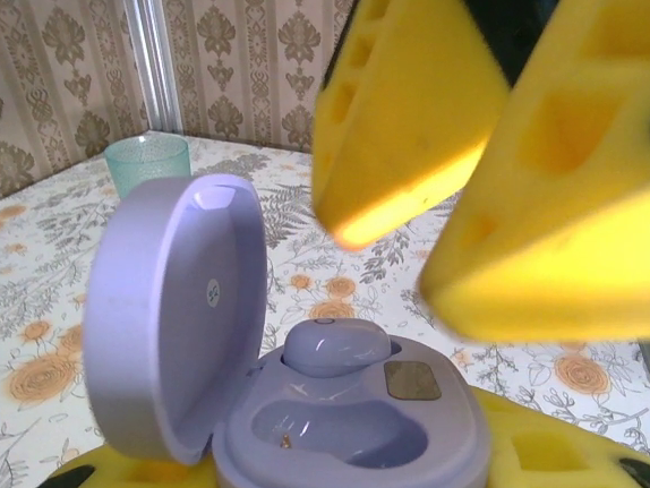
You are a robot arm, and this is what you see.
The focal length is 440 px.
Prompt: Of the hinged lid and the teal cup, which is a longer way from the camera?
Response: the teal cup

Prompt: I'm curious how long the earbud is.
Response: approx. 0.8 inches

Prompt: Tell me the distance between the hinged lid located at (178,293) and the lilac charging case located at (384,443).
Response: approx. 1.5 inches

